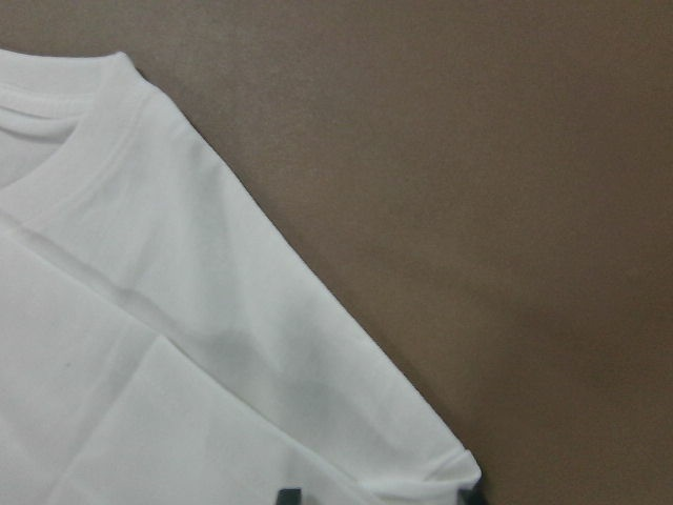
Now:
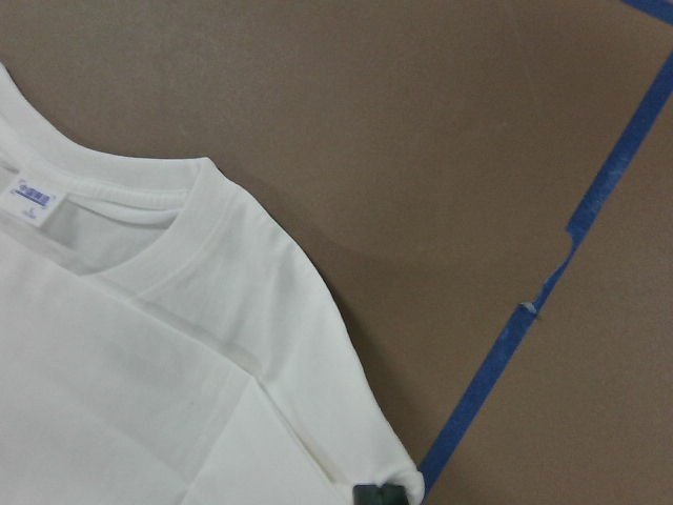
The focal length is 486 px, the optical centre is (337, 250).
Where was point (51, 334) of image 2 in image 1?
[60, 383]
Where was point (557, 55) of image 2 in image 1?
out of view
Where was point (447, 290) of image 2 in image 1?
out of view
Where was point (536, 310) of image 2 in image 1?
out of view
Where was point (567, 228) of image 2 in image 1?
out of view
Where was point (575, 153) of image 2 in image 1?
out of view
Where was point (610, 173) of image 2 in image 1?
out of view
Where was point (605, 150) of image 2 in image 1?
out of view
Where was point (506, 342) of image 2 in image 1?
out of view
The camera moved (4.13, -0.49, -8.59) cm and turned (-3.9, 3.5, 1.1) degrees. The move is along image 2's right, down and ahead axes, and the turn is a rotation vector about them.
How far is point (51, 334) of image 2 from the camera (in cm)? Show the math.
Same point in image 1: (60, 383)
Lens distortion: small
With the camera's turn undone = (60, 383) rotated by (3.9, -3.5, -1.1) degrees = (27, 358)
Shift in x = 27 − 51 = -24 px
Pixels from centre = 27 − 337 = -310 px
Depth = (focal length × move right − pixels from centre × move ahead) ÷ shift = (486 × 4.13 − (-310) × (-8.59)) ÷ (-24) = (2007.18 − 2662.9) ÷ (-24) = -655.72 ÷ (-24) = 27.3 cm
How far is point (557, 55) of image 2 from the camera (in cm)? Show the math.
Same point in image 1: out of view, so can't triangulate
Depth ≈ 24.7 cm
